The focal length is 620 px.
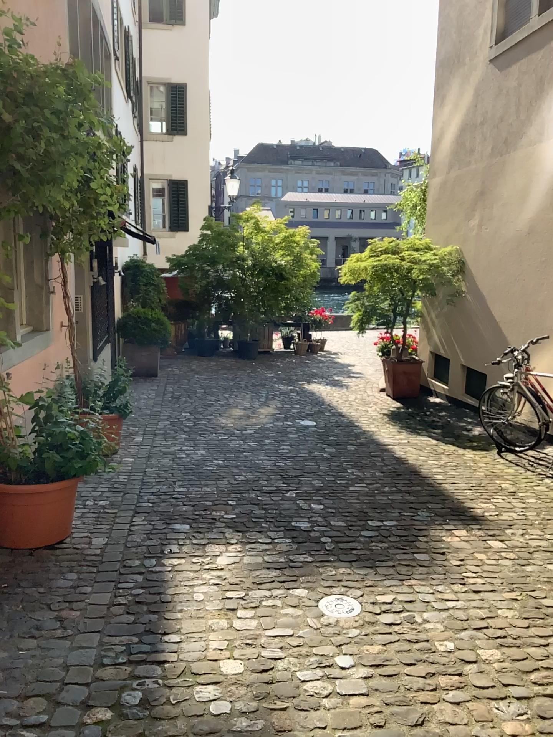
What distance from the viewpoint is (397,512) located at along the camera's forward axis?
4027 mm

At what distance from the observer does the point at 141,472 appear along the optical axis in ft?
15.4

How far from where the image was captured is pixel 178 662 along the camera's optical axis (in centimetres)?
228

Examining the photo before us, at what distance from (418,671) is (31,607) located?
163 cm

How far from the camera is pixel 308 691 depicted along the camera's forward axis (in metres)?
2.14

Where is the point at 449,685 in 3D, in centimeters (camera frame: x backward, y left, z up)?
(-221, -62, -114)

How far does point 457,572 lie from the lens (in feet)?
10.3

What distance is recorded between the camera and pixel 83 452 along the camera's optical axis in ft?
11.4

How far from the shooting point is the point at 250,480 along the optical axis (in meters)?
4.58

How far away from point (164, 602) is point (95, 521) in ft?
3.68

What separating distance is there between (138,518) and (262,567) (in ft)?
3.27

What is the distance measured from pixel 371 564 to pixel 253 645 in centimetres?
98

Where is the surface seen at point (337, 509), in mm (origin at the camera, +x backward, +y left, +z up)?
(-4031, -388, -936)

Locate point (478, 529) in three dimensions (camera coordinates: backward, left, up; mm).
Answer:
(-3768, -1224, -998)

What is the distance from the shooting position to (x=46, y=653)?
2326mm

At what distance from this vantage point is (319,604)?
9.00 feet
